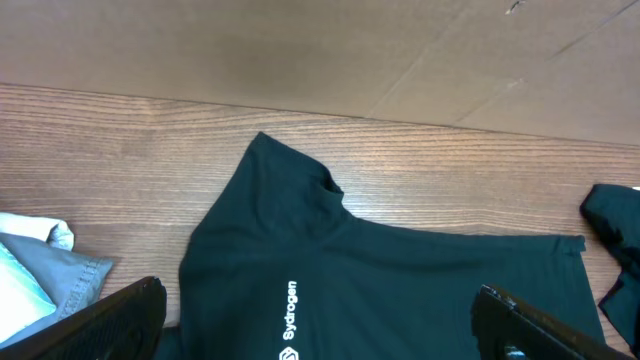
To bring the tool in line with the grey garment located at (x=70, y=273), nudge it left.
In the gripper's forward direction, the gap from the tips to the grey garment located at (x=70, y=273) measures 16.3cm.
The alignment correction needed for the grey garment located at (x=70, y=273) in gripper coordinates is 23.8cm left and 14.0cm down.
